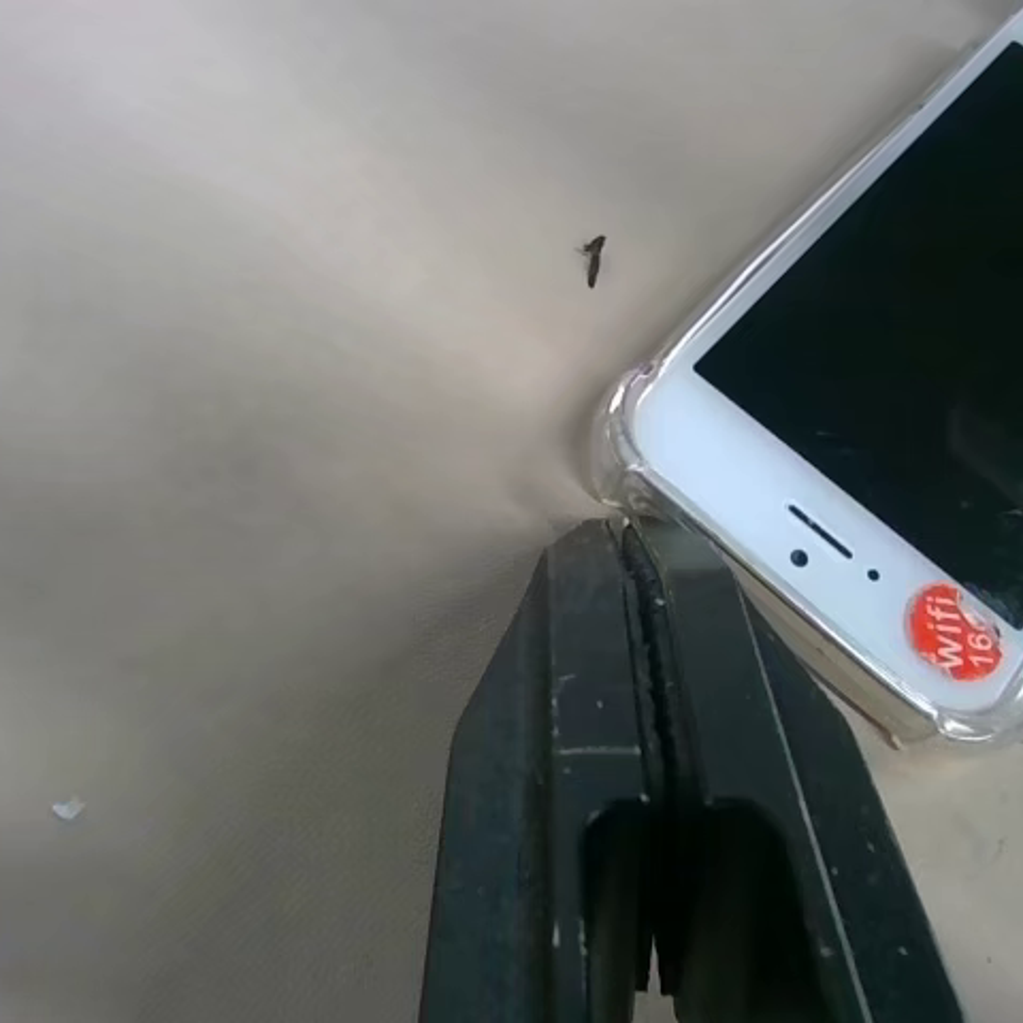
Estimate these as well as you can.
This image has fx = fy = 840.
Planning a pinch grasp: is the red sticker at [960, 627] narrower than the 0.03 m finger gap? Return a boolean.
true

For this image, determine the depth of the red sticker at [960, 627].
Roughly 0.099 m from the viewpoint.

